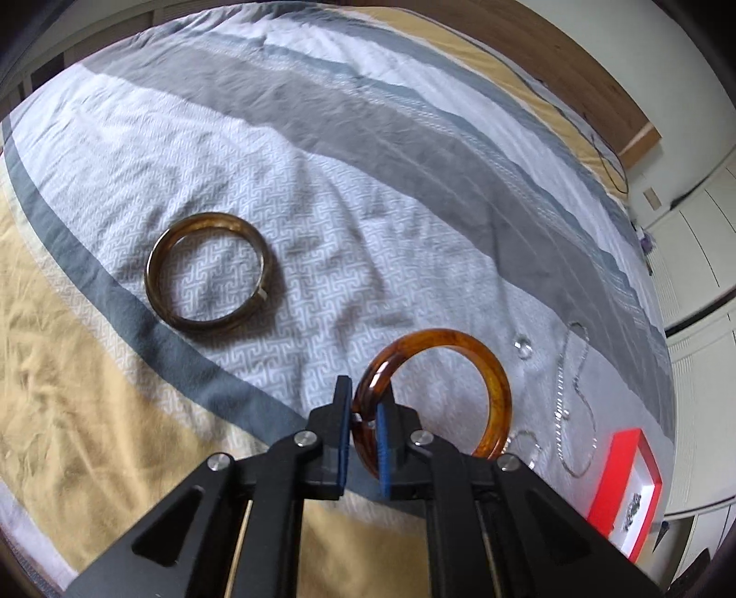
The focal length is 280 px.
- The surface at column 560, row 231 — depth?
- That's 30.6 cm.
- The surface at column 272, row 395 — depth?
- That's 12.8 cm.
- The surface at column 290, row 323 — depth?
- That's 14.5 cm.
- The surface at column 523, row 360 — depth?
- That's 19.3 cm.
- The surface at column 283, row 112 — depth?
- That's 22.0 cm.
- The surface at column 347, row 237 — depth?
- That's 17.6 cm.
